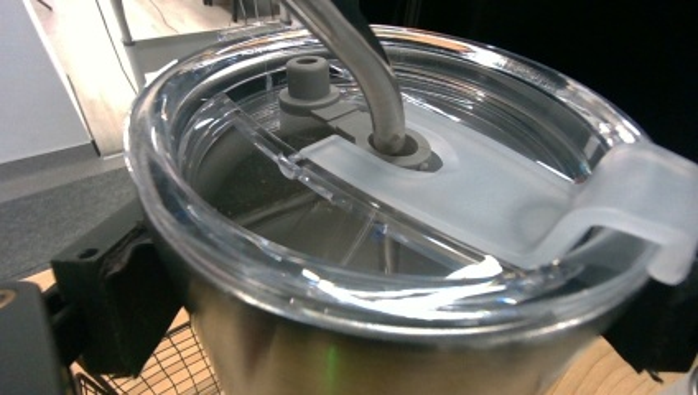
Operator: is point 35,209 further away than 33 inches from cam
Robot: Yes
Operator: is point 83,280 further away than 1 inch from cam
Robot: Yes
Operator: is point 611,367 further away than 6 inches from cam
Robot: Yes
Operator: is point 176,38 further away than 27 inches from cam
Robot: Yes
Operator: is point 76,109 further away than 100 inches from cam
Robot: No
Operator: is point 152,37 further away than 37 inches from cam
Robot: Yes
